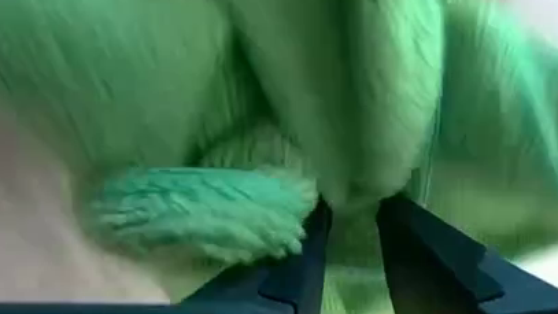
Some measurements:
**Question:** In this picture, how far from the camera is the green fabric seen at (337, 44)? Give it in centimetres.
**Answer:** Estimated at 9.2 centimeters.

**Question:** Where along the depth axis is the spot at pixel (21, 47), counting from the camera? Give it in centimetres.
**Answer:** Close to 8.1 centimeters.

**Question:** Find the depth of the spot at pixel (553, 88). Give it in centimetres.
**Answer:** Roughly 10.6 centimeters from the viewpoint.

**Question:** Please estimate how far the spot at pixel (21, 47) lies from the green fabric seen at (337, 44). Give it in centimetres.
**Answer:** They're about 5.8 centimeters apart.

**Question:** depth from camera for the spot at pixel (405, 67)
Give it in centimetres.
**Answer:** 9.0 centimeters from the camera.

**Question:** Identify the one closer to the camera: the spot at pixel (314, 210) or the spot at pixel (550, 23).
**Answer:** That's the spot at pixel (314, 210).

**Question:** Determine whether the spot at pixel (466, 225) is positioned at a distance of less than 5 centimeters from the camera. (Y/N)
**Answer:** N

